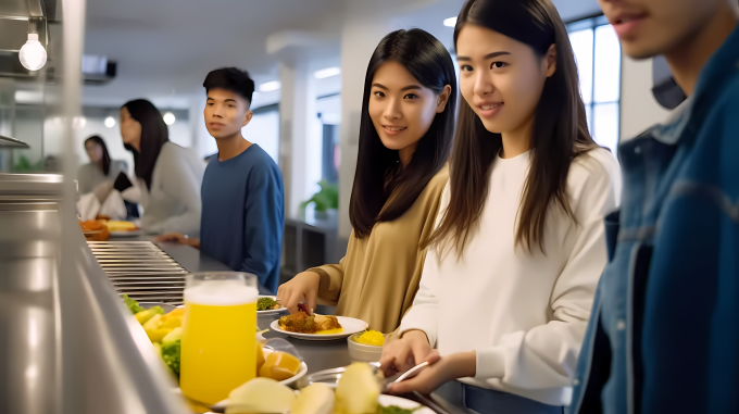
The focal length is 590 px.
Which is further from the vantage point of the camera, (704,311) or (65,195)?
(65,195)

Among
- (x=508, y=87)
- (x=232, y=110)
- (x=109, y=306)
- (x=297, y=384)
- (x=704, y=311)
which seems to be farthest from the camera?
(x=232, y=110)

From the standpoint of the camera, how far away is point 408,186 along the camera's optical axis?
1.46 meters

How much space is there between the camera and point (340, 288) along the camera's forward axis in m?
1.55

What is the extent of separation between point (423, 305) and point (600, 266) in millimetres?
364

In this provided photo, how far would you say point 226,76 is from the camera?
5.88ft

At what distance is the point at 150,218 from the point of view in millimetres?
2223

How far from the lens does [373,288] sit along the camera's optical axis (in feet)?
4.77

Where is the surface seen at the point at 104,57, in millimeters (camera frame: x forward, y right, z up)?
(2219, -1000, 567)

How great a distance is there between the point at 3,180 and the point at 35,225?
1.11 ft

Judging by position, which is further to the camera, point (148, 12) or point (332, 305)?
point (148, 12)

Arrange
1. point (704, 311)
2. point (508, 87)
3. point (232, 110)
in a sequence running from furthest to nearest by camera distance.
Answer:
point (232, 110), point (508, 87), point (704, 311)

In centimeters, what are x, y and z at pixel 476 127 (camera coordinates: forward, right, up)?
(114, 21, 15)

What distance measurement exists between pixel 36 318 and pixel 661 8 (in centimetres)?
143

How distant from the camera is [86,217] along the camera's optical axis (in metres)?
2.43

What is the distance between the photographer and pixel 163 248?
2133mm

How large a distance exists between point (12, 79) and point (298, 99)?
4127 mm

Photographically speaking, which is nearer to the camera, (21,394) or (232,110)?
(21,394)

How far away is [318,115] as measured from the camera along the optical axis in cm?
179

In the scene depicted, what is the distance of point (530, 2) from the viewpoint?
1005 millimetres

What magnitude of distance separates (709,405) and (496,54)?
0.67 m

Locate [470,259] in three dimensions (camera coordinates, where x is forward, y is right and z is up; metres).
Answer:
(1.07, 0.18, -0.09)

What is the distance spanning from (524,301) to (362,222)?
632 millimetres
